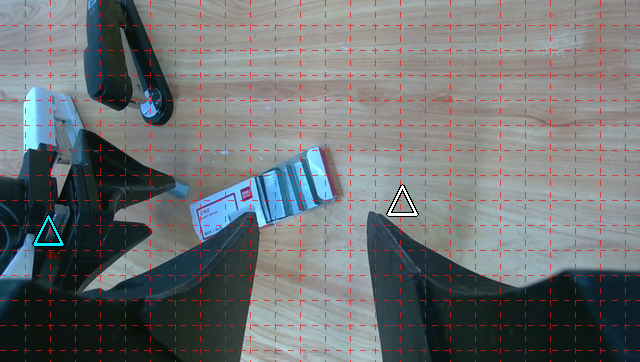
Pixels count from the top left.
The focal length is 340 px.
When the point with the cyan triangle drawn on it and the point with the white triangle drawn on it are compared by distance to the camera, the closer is the point with the cyan triangle drawn on it.
